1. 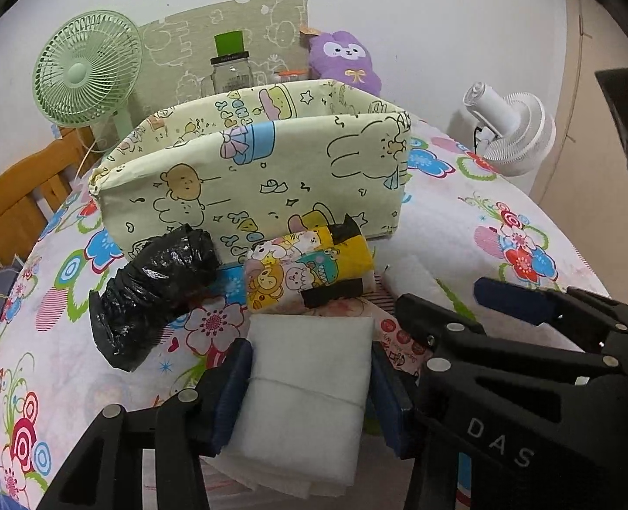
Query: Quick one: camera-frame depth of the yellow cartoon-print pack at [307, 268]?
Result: Approximately 14.5 cm.
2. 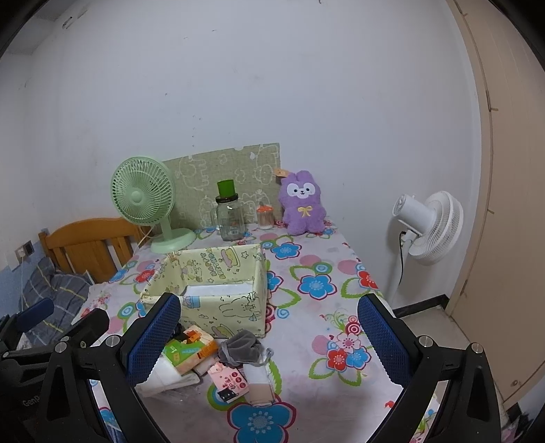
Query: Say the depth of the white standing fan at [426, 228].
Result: Approximately 62.0 cm.
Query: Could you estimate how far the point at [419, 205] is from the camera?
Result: Approximately 62.3 cm.
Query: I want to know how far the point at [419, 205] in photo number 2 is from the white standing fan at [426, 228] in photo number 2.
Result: Approximately 8.7 cm.
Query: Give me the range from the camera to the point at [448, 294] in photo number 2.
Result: Approximately 99.9 cm.
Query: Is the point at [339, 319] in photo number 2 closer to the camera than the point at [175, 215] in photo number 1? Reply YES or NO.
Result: NO.
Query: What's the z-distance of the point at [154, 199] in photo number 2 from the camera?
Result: Approximately 53.8 cm.
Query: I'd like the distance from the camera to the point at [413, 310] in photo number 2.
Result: Approximately 105.7 cm.
